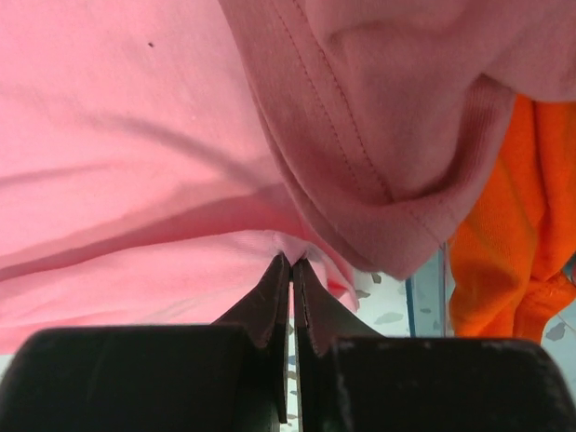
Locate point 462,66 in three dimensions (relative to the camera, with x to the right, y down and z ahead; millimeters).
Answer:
(33, -28, 69)

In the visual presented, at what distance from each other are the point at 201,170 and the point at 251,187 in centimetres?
2.7

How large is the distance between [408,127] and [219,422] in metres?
0.068

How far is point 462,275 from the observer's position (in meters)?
0.148

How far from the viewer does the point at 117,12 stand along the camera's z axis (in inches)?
5.71

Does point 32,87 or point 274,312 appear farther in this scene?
point 32,87

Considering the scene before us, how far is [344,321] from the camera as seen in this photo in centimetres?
8.1

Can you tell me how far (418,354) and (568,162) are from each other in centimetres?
13.5

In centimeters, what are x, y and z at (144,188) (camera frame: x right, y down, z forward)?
(-7.8, -1.5, 19.9)

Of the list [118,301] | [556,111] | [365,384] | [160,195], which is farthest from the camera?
[118,301]

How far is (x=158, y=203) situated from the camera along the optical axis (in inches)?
8.06

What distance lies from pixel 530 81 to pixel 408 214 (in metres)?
0.045

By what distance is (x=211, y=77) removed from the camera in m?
0.158

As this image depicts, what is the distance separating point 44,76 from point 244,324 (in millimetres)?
157

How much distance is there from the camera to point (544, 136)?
0.405 ft

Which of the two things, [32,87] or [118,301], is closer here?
[32,87]

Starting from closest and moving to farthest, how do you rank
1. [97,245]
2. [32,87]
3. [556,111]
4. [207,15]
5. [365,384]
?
[365,384] < [556,111] < [207,15] < [32,87] < [97,245]

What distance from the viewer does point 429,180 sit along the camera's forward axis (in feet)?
0.275

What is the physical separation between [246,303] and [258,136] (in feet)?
0.331

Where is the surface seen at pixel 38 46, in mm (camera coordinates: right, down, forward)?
(-106, -72, 156)

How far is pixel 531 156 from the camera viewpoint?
0.131 metres

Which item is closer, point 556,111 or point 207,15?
point 556,111

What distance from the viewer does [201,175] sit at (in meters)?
0.191
